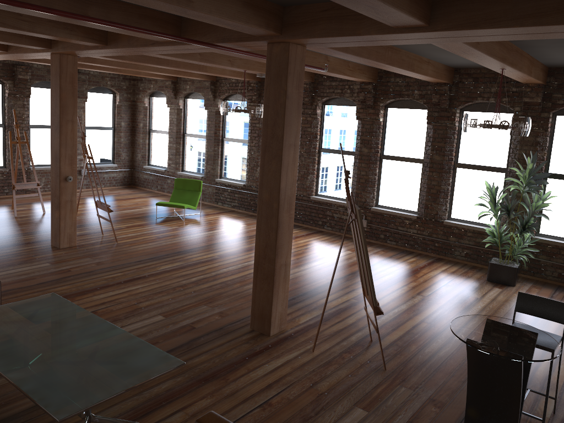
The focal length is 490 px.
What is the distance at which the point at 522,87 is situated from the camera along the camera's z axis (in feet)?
25.8

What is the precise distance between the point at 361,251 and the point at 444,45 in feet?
7.01

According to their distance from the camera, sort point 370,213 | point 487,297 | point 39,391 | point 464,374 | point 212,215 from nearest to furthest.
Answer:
1. point 39,391
2. point 464,374
3. point 487,297
4. point 370,213
5. point 212,215

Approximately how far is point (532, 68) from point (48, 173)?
36.6ft

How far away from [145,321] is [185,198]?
19.3 feet

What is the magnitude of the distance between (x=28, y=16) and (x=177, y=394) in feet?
14.8

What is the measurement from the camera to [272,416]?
12.7 ft

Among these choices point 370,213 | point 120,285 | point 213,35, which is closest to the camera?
point 213,35

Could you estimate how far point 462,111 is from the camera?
8661mm

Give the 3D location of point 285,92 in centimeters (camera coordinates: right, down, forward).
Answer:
(4, -96, 488)

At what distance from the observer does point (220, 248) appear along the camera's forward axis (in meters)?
8.55

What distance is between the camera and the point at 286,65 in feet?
15.9

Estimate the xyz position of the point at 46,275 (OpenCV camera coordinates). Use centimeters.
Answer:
(-321, 118, 665)

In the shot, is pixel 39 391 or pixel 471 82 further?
pixel 471 82

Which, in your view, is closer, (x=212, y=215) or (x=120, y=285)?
(x=120, y=285)

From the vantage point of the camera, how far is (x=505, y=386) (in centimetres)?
338

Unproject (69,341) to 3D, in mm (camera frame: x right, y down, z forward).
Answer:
(-1609, 1154, 3698)

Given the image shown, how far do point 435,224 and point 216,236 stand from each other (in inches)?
162

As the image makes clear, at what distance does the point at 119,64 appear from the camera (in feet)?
32.5

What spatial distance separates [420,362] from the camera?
492 cm

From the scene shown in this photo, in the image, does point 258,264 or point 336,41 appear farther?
point 258,264

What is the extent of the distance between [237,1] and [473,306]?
4966 mm

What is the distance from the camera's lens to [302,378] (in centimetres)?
447
